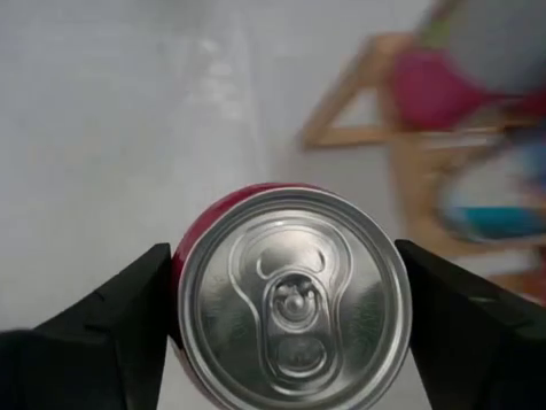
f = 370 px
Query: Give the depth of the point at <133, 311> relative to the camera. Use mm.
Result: 72
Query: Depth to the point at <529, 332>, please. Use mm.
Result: 64
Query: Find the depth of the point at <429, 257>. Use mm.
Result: 99
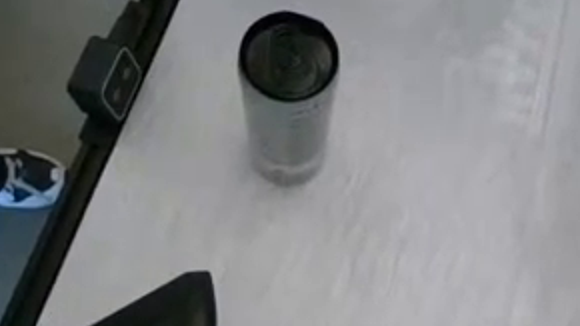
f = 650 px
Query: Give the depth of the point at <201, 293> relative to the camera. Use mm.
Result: 97
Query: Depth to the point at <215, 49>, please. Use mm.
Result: 533
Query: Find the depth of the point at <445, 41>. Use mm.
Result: 536
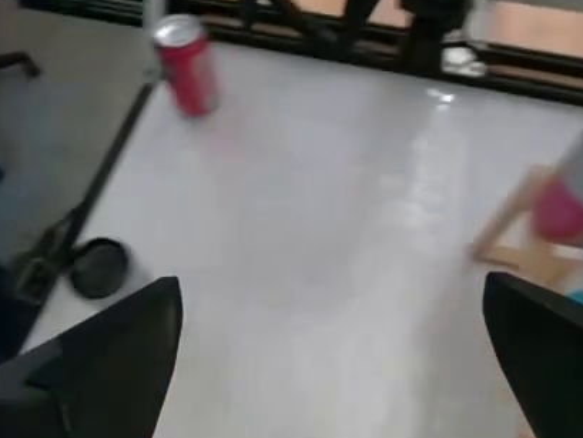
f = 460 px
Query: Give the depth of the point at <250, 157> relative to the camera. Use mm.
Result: 607
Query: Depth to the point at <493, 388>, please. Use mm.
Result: 467
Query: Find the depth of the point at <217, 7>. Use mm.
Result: 718
